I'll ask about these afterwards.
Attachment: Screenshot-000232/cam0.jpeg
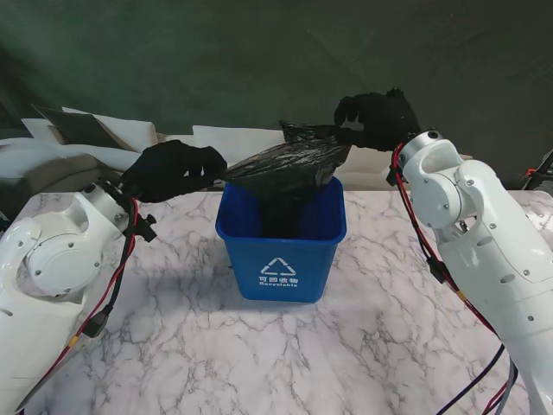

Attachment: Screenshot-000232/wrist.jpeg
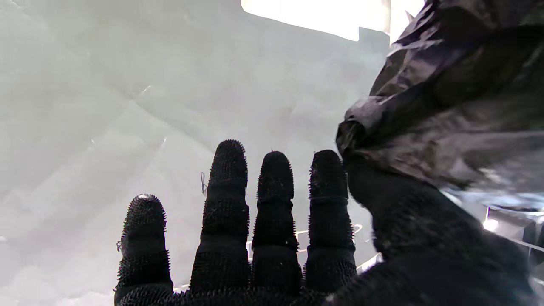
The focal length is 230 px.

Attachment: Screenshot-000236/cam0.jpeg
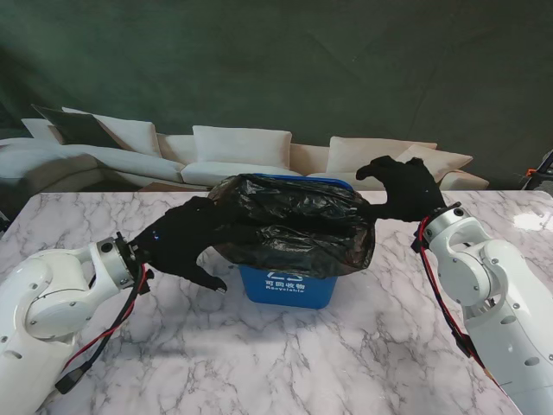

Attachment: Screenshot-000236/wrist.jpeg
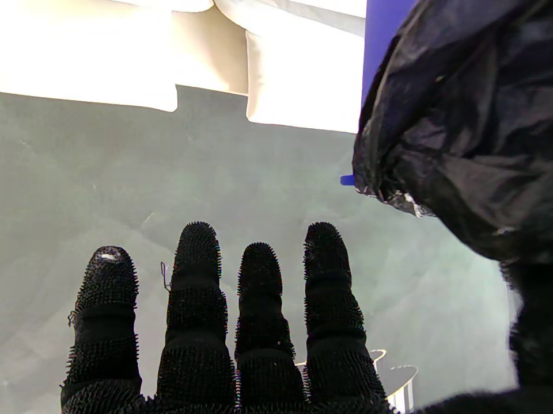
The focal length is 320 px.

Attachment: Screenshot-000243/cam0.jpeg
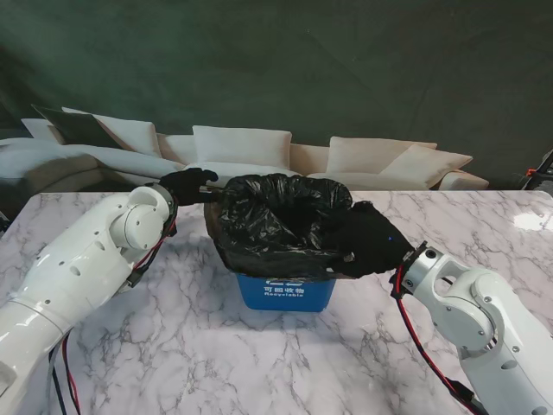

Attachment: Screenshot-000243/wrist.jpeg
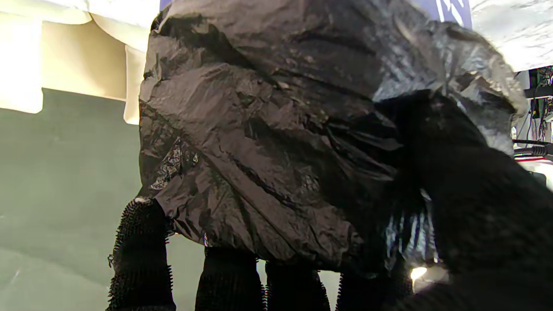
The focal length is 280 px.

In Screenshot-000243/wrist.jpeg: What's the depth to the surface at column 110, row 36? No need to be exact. 523 mm
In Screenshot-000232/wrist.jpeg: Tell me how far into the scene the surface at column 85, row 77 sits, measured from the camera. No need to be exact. 314 mm
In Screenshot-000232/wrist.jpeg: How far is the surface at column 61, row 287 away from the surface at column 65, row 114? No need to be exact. 239 mm
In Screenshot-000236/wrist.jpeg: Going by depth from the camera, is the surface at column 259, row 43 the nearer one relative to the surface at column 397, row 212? yes
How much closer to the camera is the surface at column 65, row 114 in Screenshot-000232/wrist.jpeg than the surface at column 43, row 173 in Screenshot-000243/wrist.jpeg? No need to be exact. 136 mm
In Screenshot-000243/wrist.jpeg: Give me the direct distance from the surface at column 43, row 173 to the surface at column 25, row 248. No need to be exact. 109 mm
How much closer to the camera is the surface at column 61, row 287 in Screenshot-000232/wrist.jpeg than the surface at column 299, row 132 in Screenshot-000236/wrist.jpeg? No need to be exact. 274 mm
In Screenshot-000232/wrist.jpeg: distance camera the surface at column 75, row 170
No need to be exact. 316 mm
